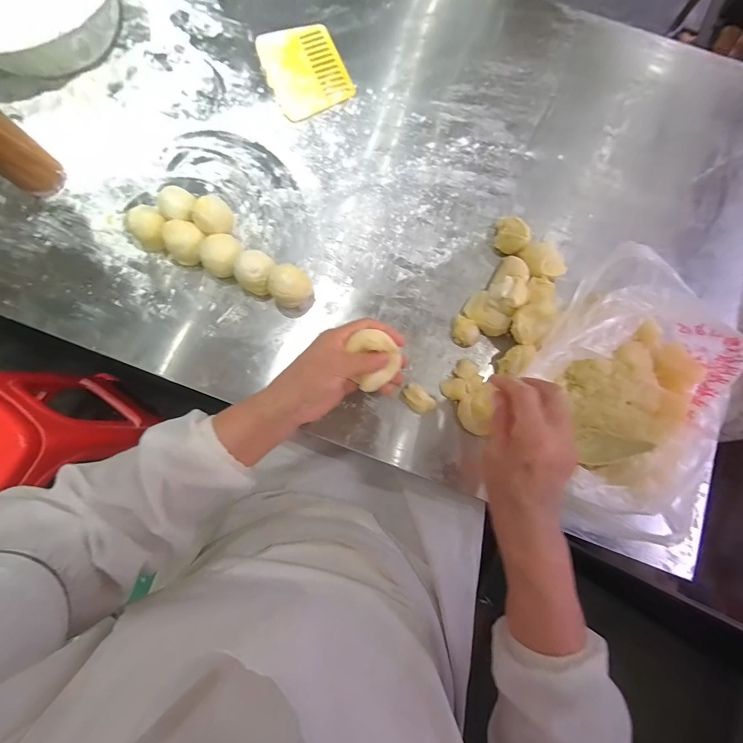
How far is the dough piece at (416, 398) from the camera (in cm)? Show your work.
Edge pixels: (404, 386), (431, 411)
Physical size ≈ 4.6 cm
Size in pixels = √((431 - 404)² + (411 - 386)²) = 37 px
Focal length ≈ 340 px
Distance from the camera = focal length × physical size / size in pixels = 340 × 4.6 / 37 = 42.3 cm
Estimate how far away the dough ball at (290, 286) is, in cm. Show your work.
Edge pixels: (267, 286), (313, 286)
Physical size ≈ 5.8 cm
Size in pixels = 313 - 267 = 46 px
Distance from the camera = focal length × physical size / size in pixels = 340 × 5.8 / 46 = 42.9 cm
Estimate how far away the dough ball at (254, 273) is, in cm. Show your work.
Edge pixels: (254, 249), (254, 295)
Physical size ≈ 5.9 cm
Size in pixels = 295 - 249 = 46 px
Distance from the camera = focal length × physical size / size in pixels = 340 × 5.9 / 46 = 43.6 cm
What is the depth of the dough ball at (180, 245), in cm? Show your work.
Edge pixels: (183, 220), (183, 265)
Physical size ≈ 5.9 cm
Size in pixels = 265 - 220 = 45 px
Distance from the camera = focal length × physical size / size in pixels = 340 × 5.9 / 45 = 44.6 cm
